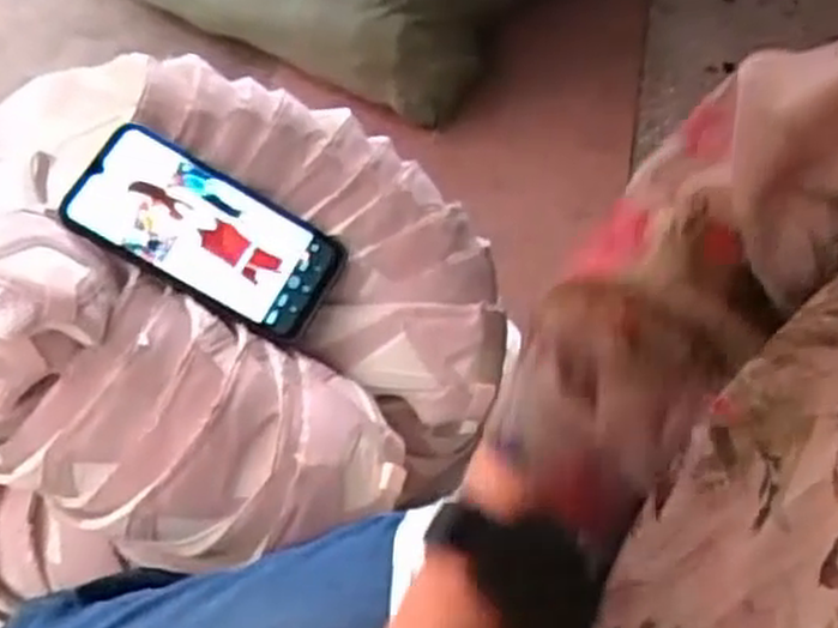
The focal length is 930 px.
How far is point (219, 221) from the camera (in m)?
0.596
